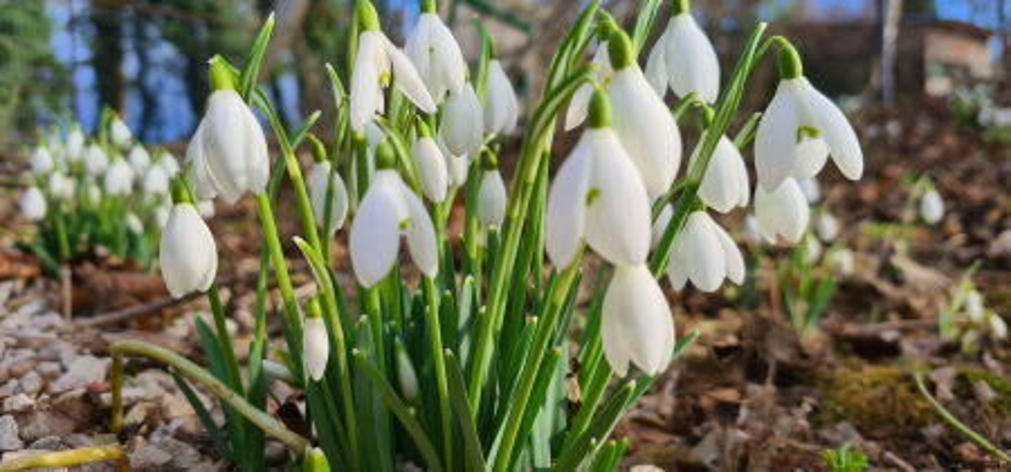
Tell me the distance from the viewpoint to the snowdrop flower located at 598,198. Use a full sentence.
The estimated depth of the snowdrop flower located at 598,198 from the camera is 183mm.
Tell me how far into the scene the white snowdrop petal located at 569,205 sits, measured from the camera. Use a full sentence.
The picture puts the white snowdrop petal located at 569,205 at a depth of 182mm.
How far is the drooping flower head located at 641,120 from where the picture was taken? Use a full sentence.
In camera coordinates, the drooping flower head located at 641,120 has a depth of 193mm.
